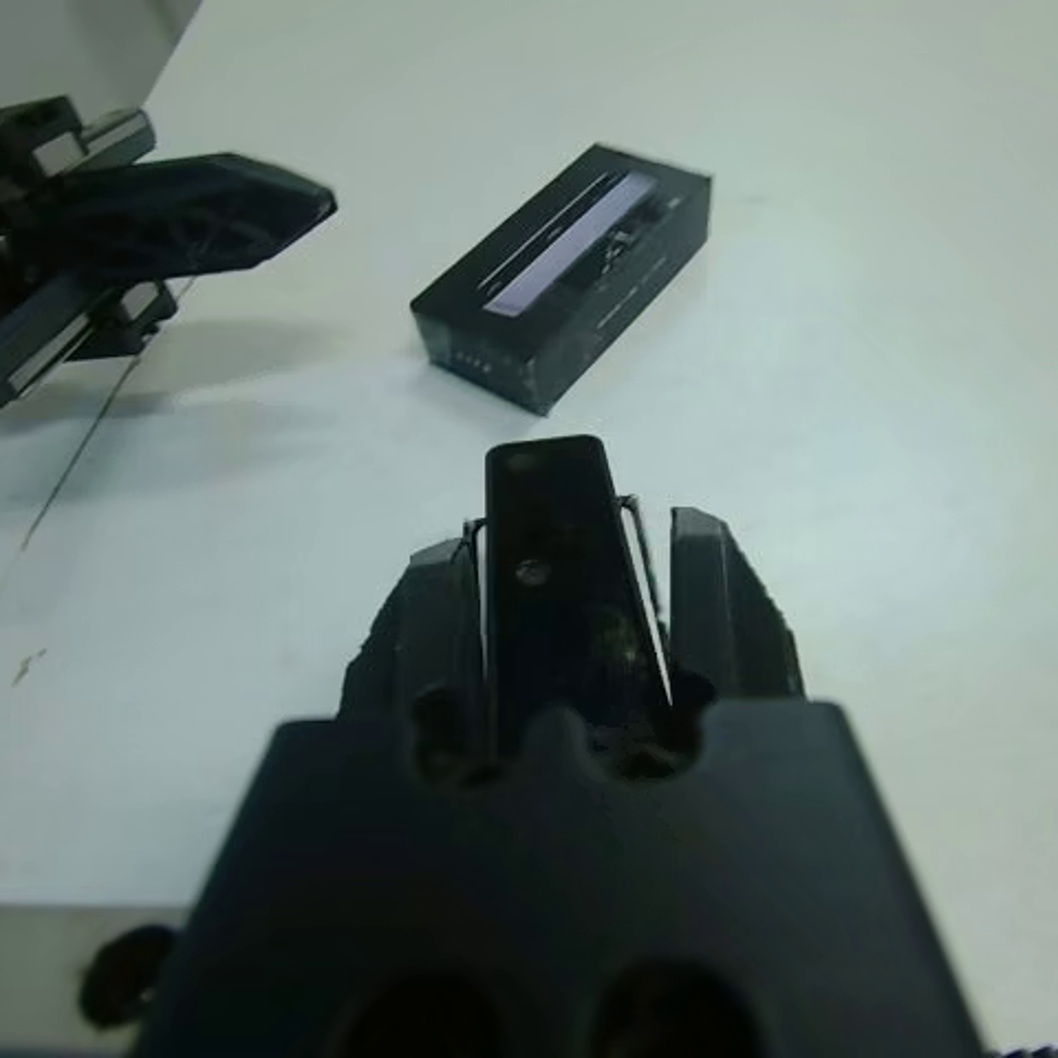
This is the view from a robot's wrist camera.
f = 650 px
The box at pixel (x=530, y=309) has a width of 2 inches.
